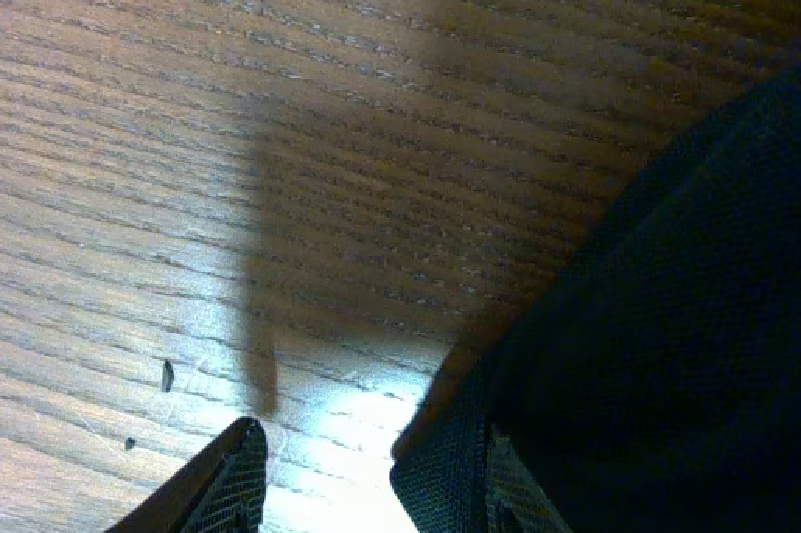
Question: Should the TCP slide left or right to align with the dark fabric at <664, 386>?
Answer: Right

